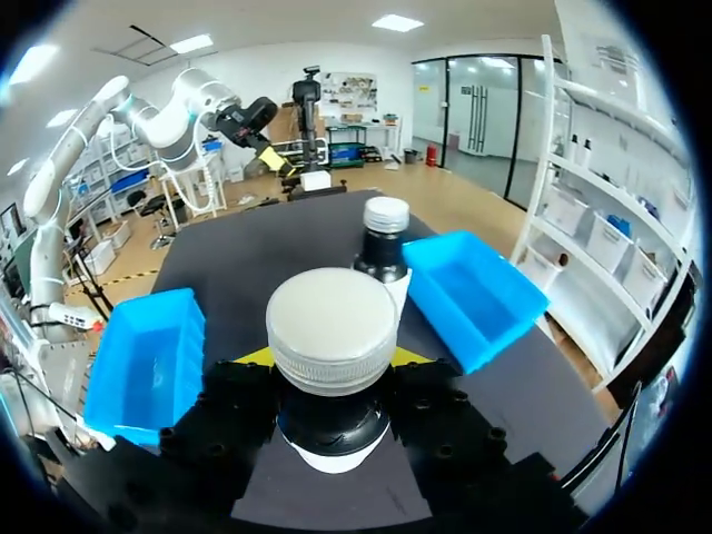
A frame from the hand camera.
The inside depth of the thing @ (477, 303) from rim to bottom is 0.065m.
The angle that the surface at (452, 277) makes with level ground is 3 degrees.
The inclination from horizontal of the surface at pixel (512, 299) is 84 degrees.
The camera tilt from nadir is 52 degrees.
